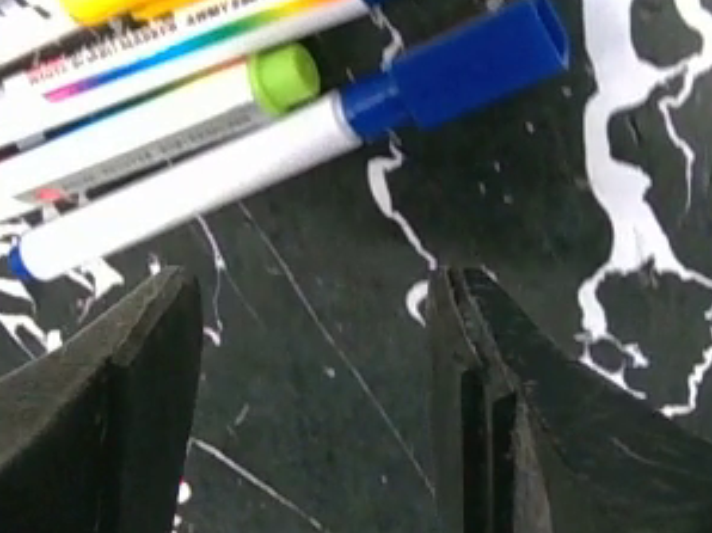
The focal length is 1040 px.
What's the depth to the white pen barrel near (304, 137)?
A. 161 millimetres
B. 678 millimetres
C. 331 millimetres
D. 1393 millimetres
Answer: A
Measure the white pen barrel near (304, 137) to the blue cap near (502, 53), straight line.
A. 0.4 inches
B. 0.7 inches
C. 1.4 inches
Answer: C
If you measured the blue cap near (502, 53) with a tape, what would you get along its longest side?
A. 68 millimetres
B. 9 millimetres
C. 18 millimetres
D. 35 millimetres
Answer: D
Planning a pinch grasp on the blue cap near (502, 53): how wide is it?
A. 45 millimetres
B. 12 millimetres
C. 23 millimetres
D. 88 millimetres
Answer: B
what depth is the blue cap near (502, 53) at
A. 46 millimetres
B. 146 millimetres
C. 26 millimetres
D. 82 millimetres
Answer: B
